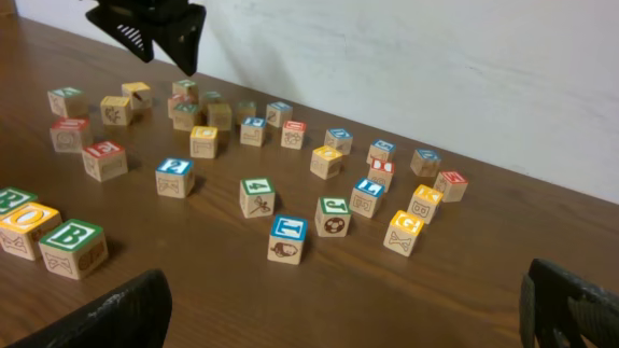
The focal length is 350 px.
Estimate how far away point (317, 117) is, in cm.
63.1
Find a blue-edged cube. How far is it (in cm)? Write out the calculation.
Location: (287, 232)
Opposite edges: (282, 262), (291, 217)
Apparent size = √((291 - 282)² + (262 - 217)²) = 46 px
Real size ≈ 4.2 cm
Distance = focal length · real size / apparent size = 350 · 4.2 / 46 = 32.0 cm
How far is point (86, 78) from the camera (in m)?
0.59
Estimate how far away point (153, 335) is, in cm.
8.3
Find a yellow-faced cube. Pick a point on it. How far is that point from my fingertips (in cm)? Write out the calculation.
Where the fingertips would meet: at (340, 298), depth ≈ 9.5 cm
Yellow-faced cube: at (405, 226), depth ≈ 35.7 cm
Forward = object depth - fingertip depth = 35.7 - 9.5 = 26.2 cm
Right of the fingertips ≈ 6.6 cm
Down from the fingertips ≈ 2.3 cm
Distance = √(forward² + right² + down²) = √(26.2² + 6.6² + 2.3²) = 27.1 cm
